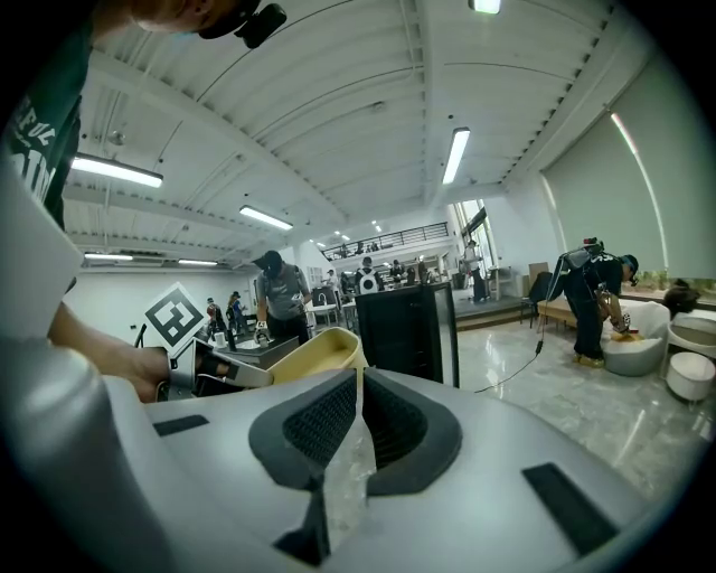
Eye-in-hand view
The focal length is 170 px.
Find which of point column 276, row 174 and the container at column 312, row 357 lies farther from the camera. Format: JSON
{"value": "point column 276, row 174"}
Find which of point column 402, row 138 and point column 379, row 219 lies farther from the camera. Format: JSON
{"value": "point column 379, row 219"}
Find which of point column 286, row 236 and point column 350, row 161 lies farther from the camera. Format: JSON
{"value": "point column 286, row 236"}
